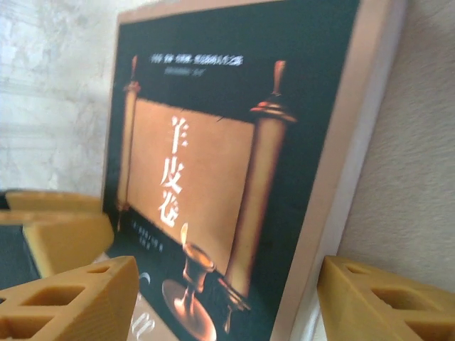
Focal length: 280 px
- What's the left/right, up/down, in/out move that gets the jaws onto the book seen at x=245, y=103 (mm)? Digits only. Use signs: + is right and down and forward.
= [+6, -49, +27]
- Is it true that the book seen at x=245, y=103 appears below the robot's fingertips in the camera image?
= no
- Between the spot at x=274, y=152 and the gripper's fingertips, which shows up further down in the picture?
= the gripper's fingertips
